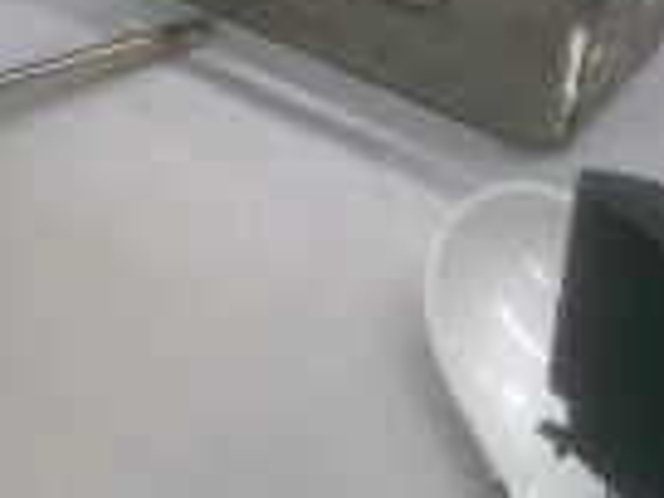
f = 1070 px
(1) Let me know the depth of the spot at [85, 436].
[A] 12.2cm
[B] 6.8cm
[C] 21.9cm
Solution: [C]
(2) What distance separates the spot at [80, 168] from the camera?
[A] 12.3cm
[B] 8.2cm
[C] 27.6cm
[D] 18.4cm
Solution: [C]
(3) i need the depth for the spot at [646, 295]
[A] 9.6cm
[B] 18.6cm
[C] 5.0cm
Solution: [A]
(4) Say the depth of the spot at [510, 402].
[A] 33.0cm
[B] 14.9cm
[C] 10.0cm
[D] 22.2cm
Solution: [D]
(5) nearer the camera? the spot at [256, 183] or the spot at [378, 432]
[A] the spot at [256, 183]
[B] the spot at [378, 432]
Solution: [B]
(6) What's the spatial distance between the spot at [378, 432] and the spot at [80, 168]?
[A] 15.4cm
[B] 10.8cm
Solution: [B]
